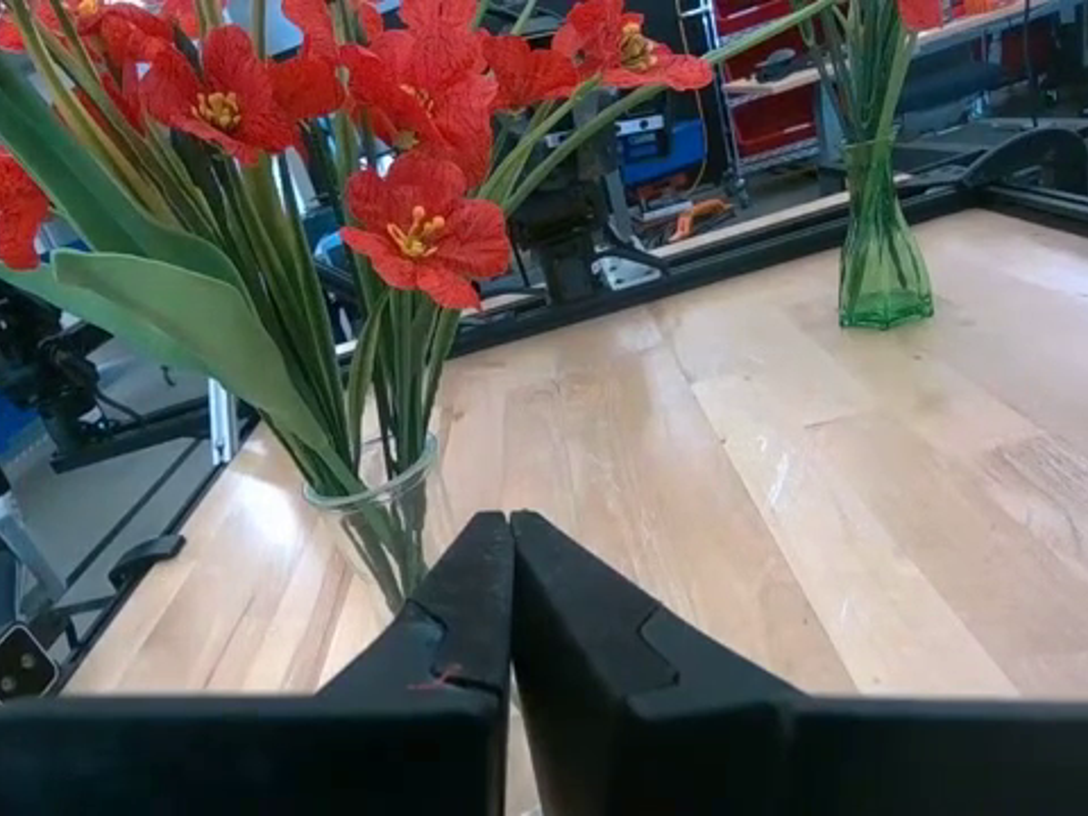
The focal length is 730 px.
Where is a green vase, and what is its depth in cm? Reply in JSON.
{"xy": [885, 291], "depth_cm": 50.4}
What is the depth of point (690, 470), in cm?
43.2
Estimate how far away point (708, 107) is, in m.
3.476
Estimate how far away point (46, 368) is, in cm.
81.8
